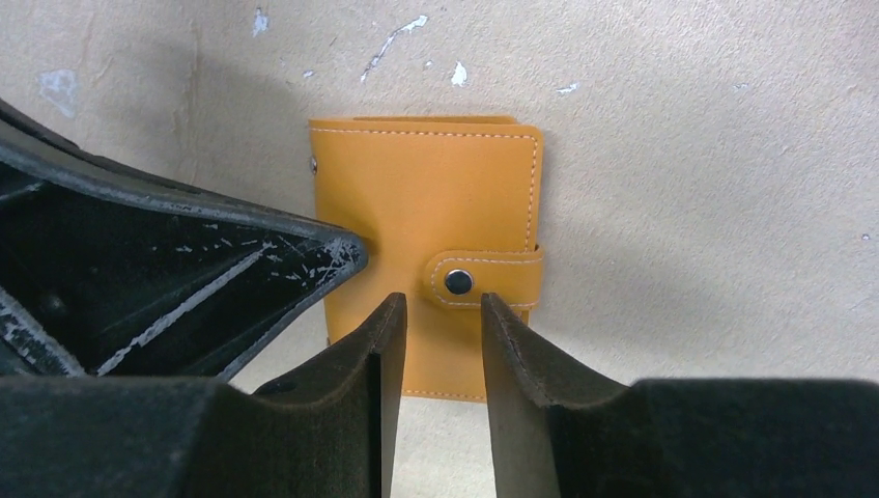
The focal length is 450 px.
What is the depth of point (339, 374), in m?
0.082
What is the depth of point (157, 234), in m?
0.109
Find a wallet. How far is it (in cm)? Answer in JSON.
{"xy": [428, 181], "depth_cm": 14.8}
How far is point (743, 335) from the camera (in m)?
0.172
